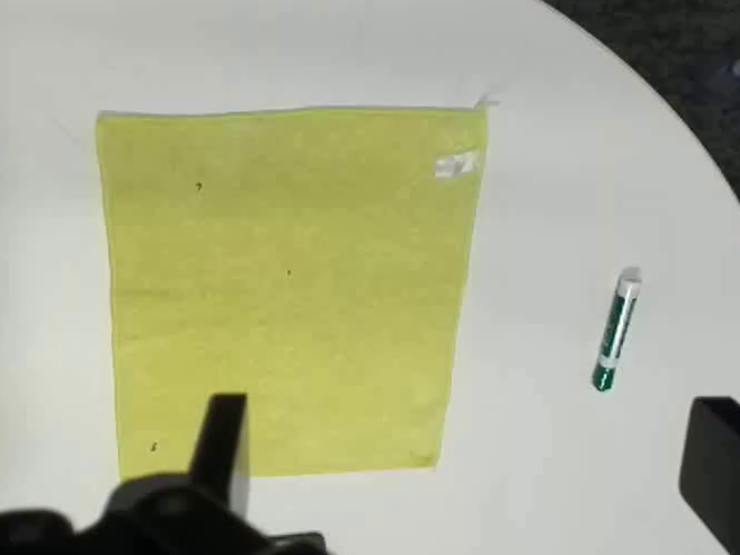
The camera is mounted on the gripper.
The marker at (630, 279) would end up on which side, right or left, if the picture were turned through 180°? left
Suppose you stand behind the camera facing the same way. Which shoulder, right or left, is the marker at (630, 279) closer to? right
